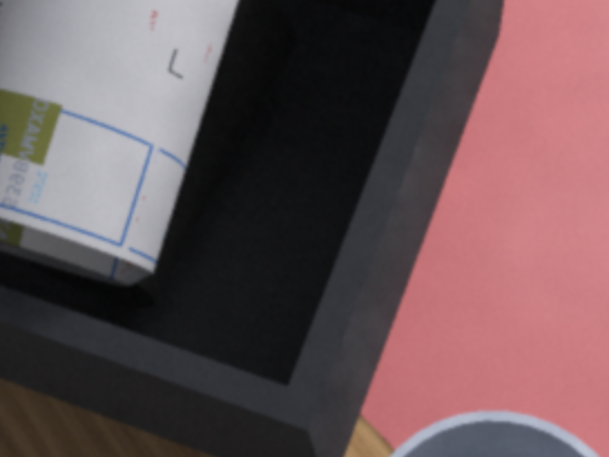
Q: What's the range from the camera to the jar at (92, 52)?
1) 186 millimetres
2) 86 millimetres
3) 402 millimetres
A: 3
Q: How far away from the viewer does point (436, 108) sit?
1) 440 millimetres
2) 776 millimetres
A: 1
Q: Depth of point (219, 159) from the viewer?
1) 946 millimetres
2) 500 millimetres
A: 2
Q: What's the depth to point (30, 18)?
1) 211 millimetres
2) 57 millimetres
3) 110 millimetres
4) 405 millimetres
A: 4
Q: How far from the camera would you say point (52, 295) is?
1) 788 millimetres
2) 537 millimetres
3) 1157 millimetres
A: 2
Q: hey which is further back, point (342, 23) or point (63, 152)
1) point (63, 152)
2) point (342, 23)
A: 2
Q: Guess how far point (277, 440) is from the lens.
1) 427 millimetres
2) 921 millimetres
A: 1
